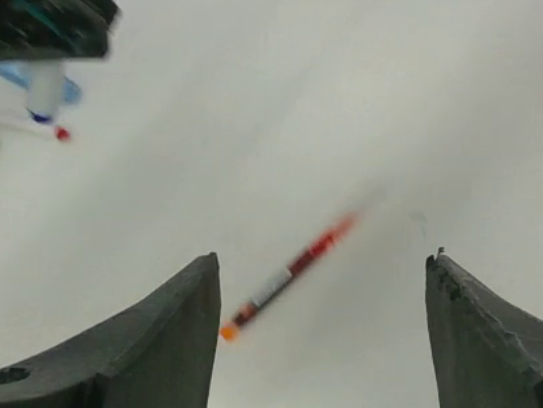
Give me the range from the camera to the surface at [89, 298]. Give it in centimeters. 39.8 centimeters.
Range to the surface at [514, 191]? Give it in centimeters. Its depth is about 37.5 centimeters.
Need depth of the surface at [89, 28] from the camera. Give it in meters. 0.168 meters from the camera.
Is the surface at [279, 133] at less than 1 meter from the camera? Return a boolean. True
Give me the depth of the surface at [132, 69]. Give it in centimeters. It's 48.3 centimeters away.
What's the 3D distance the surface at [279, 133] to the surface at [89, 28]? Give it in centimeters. My estimate is 26.8 centimeters.
